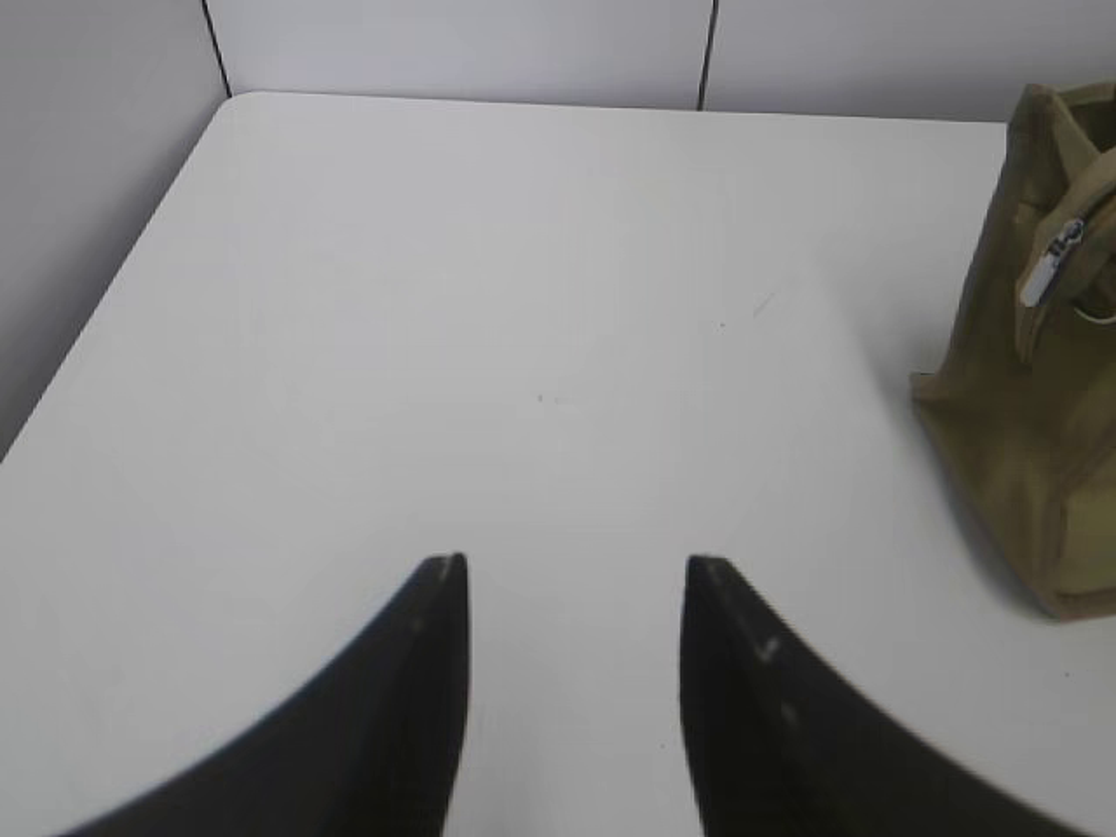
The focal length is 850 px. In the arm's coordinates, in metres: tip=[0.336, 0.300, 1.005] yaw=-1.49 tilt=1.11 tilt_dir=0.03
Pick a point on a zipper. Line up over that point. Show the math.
Zipper: at (1050, 269)
Where the gripper would land: below the picture
Error right in the picture ≈ 0.192 m
Error up in the picture ≈ 0.203 m
Picture right, in the arm's axes = (cos(yaw), sin(yaw)) = (cos(-1.49), sin(-1.49)) = (0.081, -0.997)
Picture up, in the arm's axes = (-sin(yaw), cos(yaw)) = (0.997, 0.081)
Move = error right × picture right + error up × picture up = 0.192 × (0.081, -0.997) + 0.203 × (0.997, 0.081) = (0.218, -0.175) m
Goal = tip + move = (0.336, 0.300) + (0.218, -0.175) = (0.554, 0.125) m
Distance to move = √(0.218² + (-0.175)²) = 0.280 m
Lined up to begin with (within 0.02 m)? 0.280 ≥ 0.02, so no
